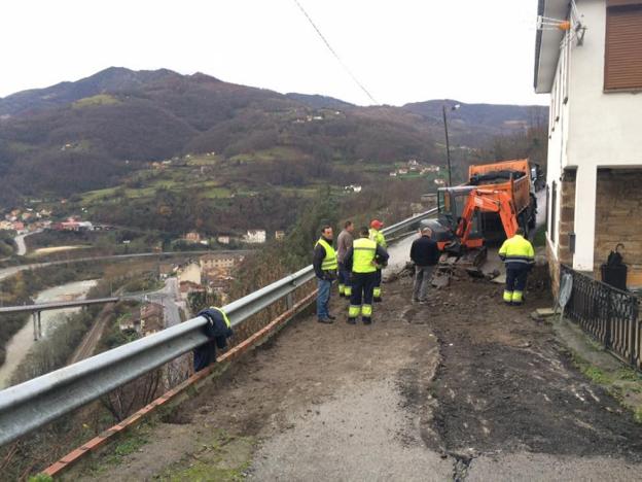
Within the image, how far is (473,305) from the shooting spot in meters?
11.1

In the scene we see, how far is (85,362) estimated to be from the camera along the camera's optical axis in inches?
158

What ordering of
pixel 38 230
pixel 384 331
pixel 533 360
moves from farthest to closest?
pixel 38 230
pixel 384 331
pixel 533 360

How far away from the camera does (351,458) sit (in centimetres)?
402

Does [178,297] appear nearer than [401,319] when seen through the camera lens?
No

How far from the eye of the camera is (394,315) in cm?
1015

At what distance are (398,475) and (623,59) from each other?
324 inches

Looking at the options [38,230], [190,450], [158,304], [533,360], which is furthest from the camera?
[38,230]

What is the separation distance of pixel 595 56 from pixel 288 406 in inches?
303

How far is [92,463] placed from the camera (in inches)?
150

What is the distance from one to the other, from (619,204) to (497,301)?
3.03m

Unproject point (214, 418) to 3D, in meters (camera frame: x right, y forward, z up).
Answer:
(-0.91, 4.86, -1.52)

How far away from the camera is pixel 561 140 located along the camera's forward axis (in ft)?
36.1

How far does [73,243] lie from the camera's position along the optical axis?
7188 centimetres

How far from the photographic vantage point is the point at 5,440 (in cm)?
318

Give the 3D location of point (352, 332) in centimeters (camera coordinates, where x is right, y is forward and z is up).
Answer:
(48, 865, -139)

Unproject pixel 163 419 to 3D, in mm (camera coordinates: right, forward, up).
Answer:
(-1312, 4719, -1483)

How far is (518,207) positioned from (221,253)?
38221mm

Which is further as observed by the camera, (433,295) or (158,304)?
(158,304)

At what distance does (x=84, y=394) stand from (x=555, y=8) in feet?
32.0

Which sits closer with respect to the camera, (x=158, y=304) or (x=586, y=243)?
(x=586, y=243)

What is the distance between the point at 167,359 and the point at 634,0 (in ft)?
29.1

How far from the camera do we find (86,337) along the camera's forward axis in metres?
33.8
